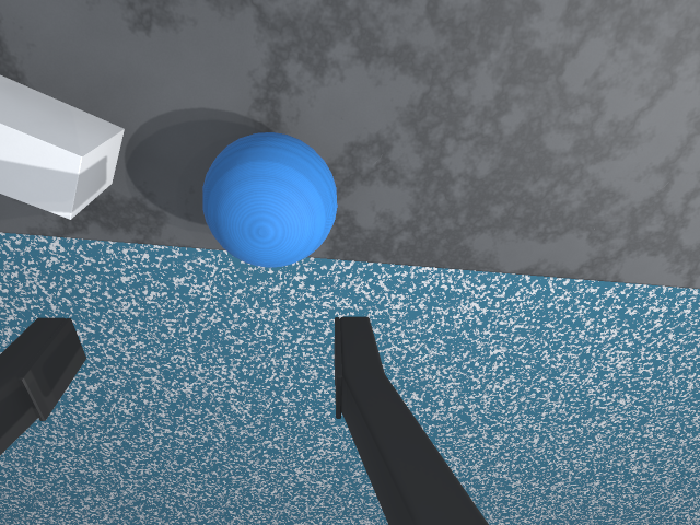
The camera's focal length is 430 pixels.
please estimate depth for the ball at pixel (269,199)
Approximately 18.3cm.
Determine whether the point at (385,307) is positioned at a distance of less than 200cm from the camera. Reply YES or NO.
YES.
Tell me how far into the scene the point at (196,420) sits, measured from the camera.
About 152.9cm.
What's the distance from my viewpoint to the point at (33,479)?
Its depth is about 167.9cm.
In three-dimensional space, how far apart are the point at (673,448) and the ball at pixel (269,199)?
Close to 215.1cm.
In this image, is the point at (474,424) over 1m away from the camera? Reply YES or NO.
YES.
